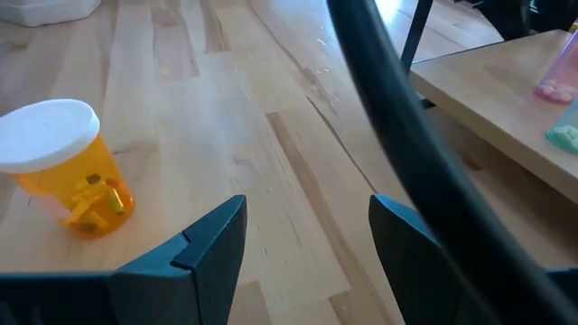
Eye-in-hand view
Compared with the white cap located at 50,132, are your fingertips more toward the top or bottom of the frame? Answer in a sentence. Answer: The fingertips are nearer the bottom of the frame than the white cap located at 50,132.
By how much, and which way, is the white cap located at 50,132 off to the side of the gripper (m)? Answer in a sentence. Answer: Seen from the wrist camera, the white cap located at 50,132 is offset from the fingertips by 0.119 metres left.
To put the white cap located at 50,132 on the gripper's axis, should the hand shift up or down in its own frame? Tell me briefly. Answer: Move the gripper up.
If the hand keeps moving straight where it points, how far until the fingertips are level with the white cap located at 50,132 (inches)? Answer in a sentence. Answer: The fingertips would come level with the white cap located at 50,132 after a forward move of 1.3 inches.
